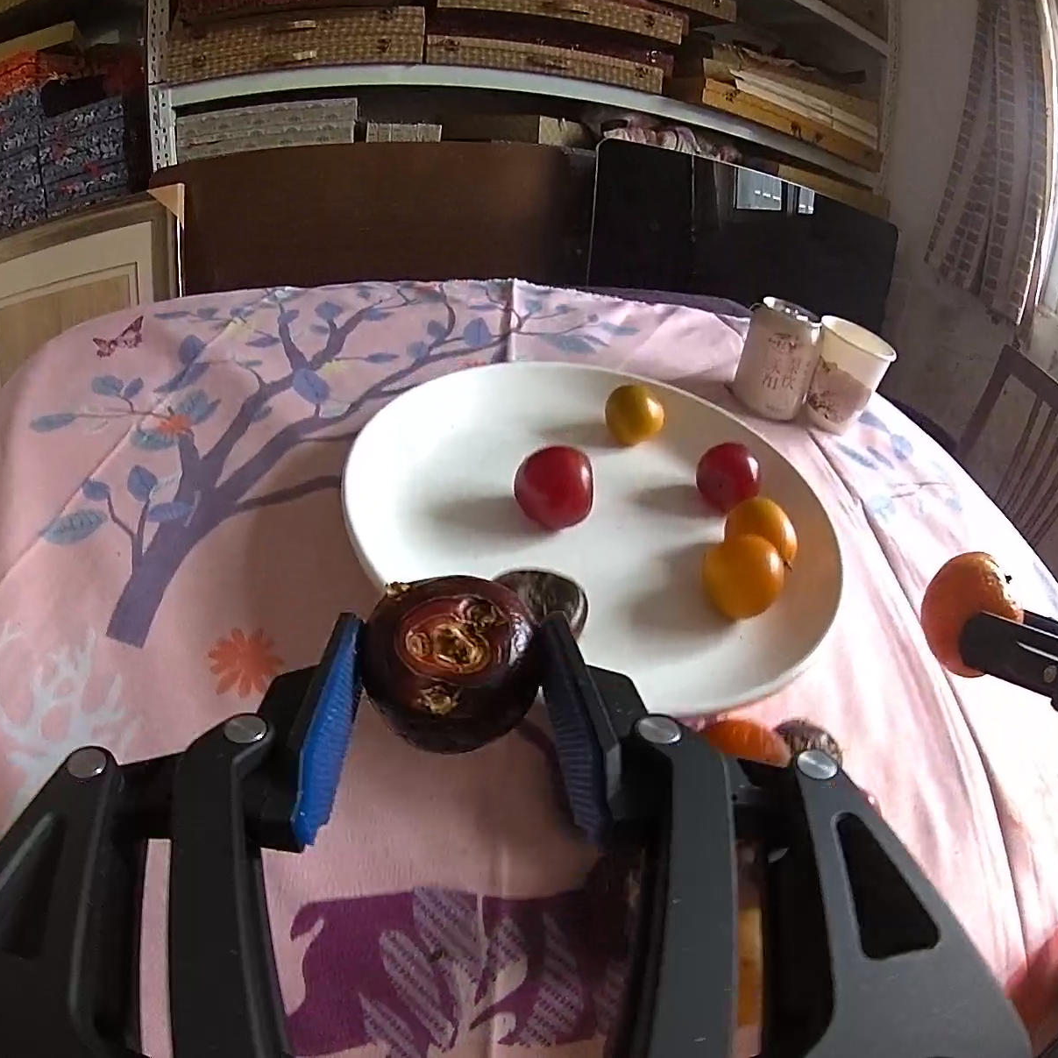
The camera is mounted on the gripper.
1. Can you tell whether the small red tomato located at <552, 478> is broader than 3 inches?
no
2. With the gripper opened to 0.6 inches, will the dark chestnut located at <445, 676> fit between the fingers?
no
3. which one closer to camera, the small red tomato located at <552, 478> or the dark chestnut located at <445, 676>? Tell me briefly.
It looks like the dark chestnut is nearer.
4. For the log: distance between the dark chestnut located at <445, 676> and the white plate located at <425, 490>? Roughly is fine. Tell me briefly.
7 inches or so.
